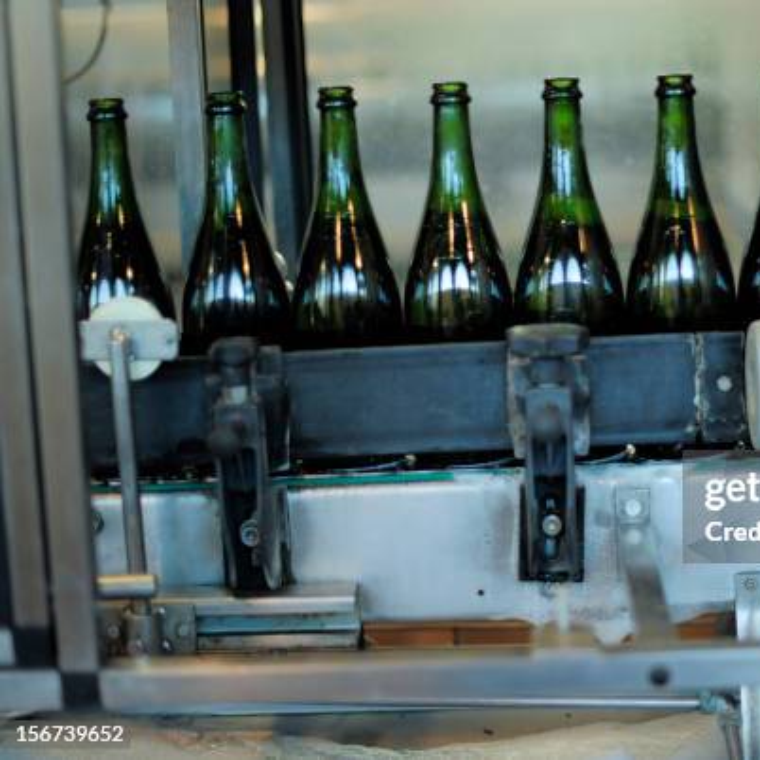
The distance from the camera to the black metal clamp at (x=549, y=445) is 1.52 meters.
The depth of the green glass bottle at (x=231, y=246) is 1.83 meters.
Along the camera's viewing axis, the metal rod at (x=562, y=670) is 1.37 meters out.
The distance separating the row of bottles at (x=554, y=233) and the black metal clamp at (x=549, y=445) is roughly 0.36 meters.
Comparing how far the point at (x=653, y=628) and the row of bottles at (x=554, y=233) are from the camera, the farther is the row of bottles at (x=554, y=233).
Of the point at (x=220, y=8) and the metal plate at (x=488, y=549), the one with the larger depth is the point at (x=220, y=8).
